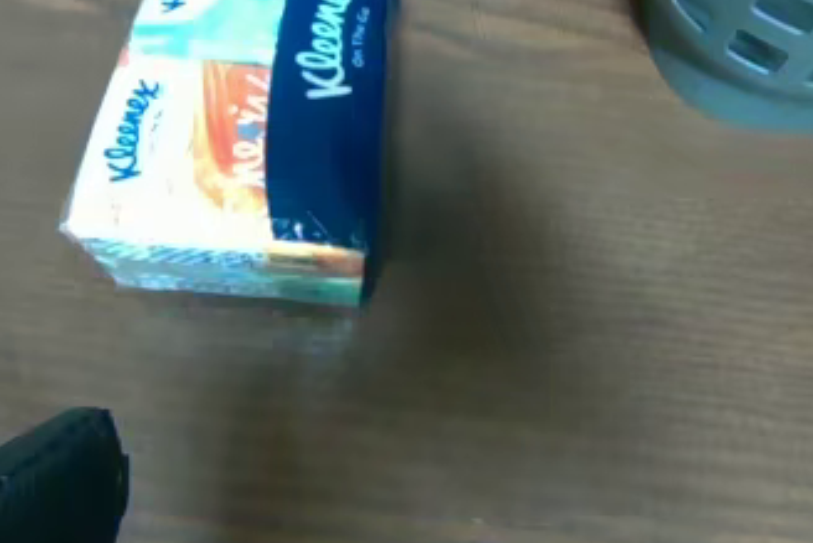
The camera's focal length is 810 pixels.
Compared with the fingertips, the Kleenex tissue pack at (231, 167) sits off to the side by 61 millimeters left.
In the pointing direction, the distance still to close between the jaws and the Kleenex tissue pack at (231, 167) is 112 millimeters.
